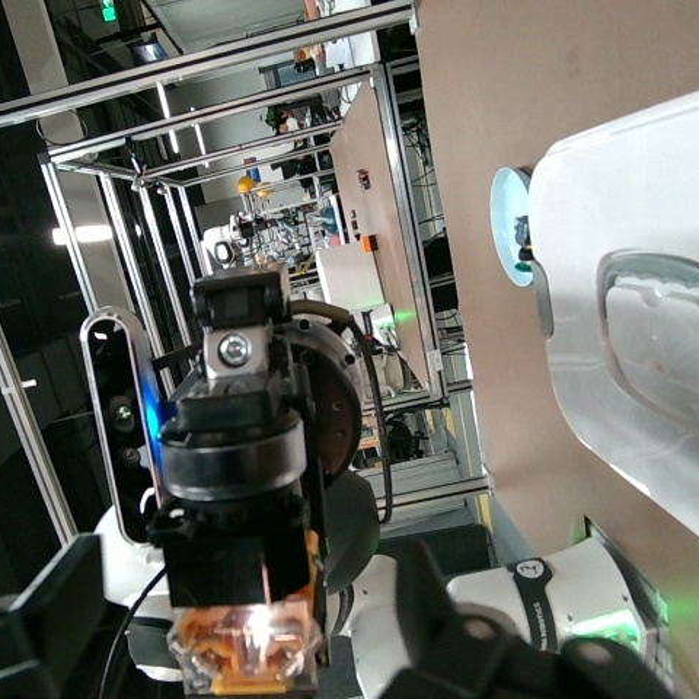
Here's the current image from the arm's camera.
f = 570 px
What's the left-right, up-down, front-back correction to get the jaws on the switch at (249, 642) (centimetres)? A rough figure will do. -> left 0 / down 4 / forward 2
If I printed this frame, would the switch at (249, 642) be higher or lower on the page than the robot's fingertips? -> lower
